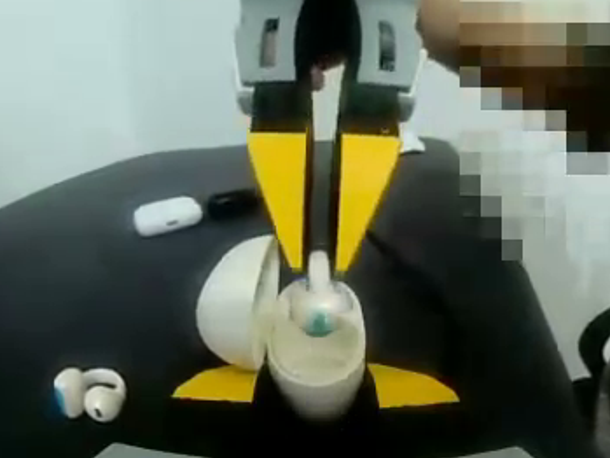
Operator: What's the range from the camera to pixel [465, 380]? In mm, please.
Robot: Estimated at 118mm.
Operator: Need the closer of pixel [294, 385] and pixel [392, 76] to the camera.
Robot: That's pixel [294, 385].
Operator: how far between pixel [560, 422] and pixel [465, 380]
In mm, please.
Robot: Roughly 40mm.
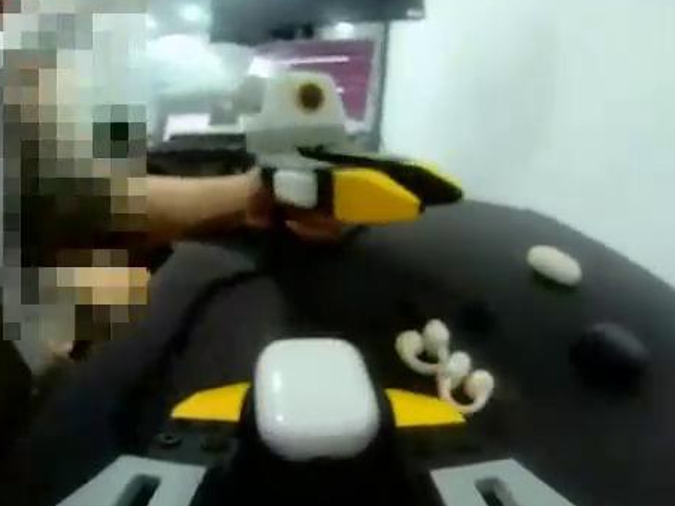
Operator: What's the range from the camera to pixel [524, 226]? In mm, please.
Robot: Estimated at 488mm.
Operator: Need the closer of pixel [272, 326] and pixel [144, 429] to the camera.
Robot: That's pixel [144, 429].
Operator: how far between pixel [272, 326] and pixel [144, 429]
In mm, please.
Robot: Roughly 92mm.
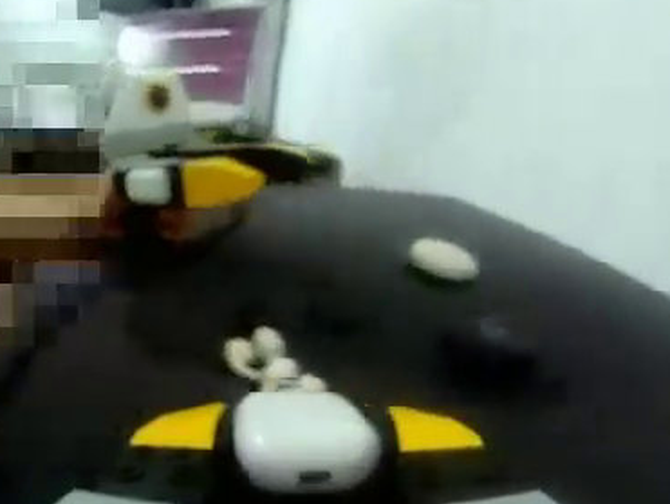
Operator: What's the range from the camera to pixel [363, 364]? In mm, please.
Robot: Estimated at 201mm.
Operator: Need the closer of pixel [185, 255] and pixel [269, 163] to the camera.
Robot: That's pixel [269, 163].
Operator: how far between pixel [313, 118] and pixel [450, 82]
In mm, please.
Robot: Roughly 902mm.
